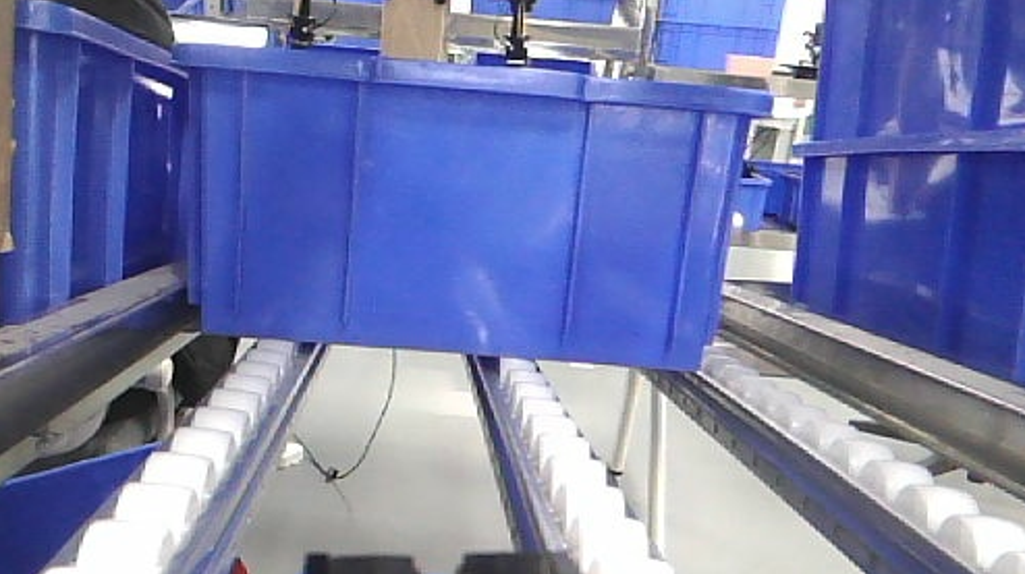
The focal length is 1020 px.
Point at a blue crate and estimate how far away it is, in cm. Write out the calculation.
Location: (449, 193)
Edge pixels: (183, 180), (726, 233)
Size in the image = sqrt((726 - 183)^2 + (233 - 180)^2) = 546 px
Physical size: about 33.1 cm
Depth = focal length * physical size / size in the image = 1020 * 33.1 / 546 = 61.8 cm
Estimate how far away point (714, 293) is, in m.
0.638
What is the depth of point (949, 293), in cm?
71.5
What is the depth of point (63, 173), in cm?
54.4
